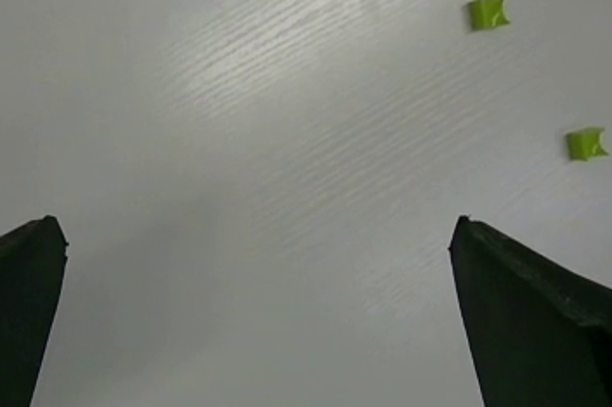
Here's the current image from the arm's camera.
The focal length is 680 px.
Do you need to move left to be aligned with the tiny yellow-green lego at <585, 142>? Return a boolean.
false
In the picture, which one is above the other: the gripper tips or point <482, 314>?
the gripper tips
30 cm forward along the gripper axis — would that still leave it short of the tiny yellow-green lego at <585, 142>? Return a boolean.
false
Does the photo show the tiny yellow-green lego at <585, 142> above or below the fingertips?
above
